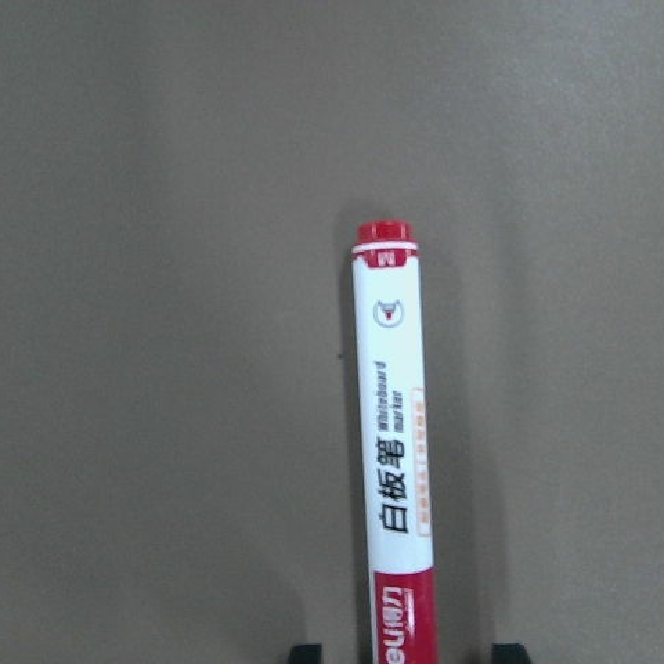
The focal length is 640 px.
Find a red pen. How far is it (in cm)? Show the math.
Position in the image: (392, 417)
Edge pixels: (361, 444), (426, 441)
Apparent span = sqrt((426 - 361)^2 + (444 - 441)^2) = 65 px
Physical span: about 1.5 cm
Distance from the camera = focal length * physical span / apparent span = 640 * 1.5 / 65 = 14.8 cm
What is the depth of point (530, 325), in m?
0.159
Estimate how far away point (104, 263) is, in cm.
16.0
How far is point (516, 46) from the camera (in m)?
0.162
